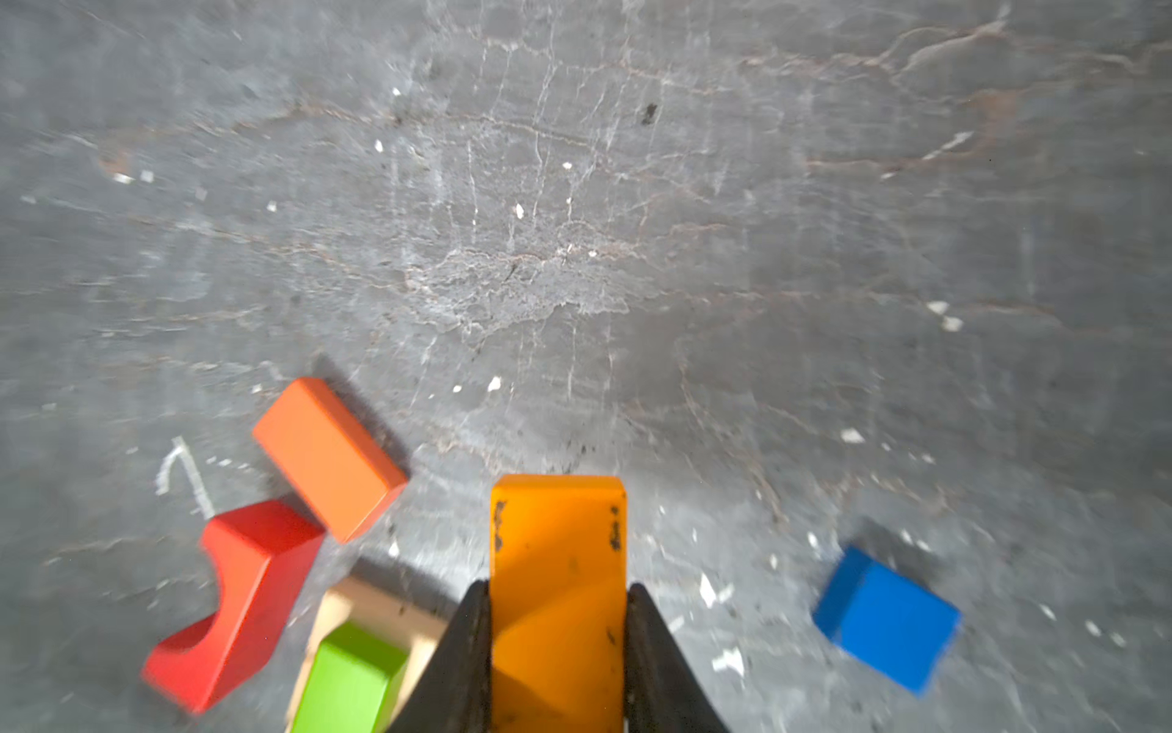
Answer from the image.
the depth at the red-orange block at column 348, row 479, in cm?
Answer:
Around 16.1 cm.
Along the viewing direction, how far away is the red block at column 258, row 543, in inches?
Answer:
Around 6.0 in.
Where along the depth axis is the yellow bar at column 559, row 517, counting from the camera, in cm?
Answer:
Around 8.6 cm.
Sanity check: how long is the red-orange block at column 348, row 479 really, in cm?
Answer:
Around 6.1 cm.
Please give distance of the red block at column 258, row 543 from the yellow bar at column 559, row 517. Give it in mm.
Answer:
Around 135 mm.
